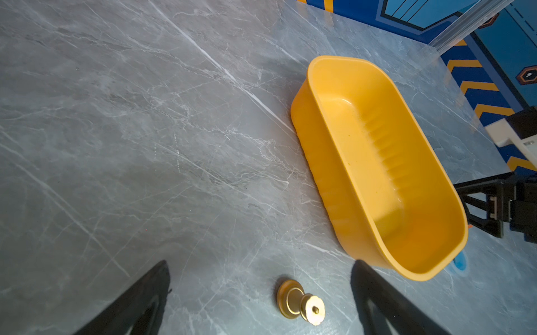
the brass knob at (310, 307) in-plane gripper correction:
3.7 centimetres to the right, 6.8 centimetres down
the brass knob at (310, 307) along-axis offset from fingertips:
2.0 centimetres
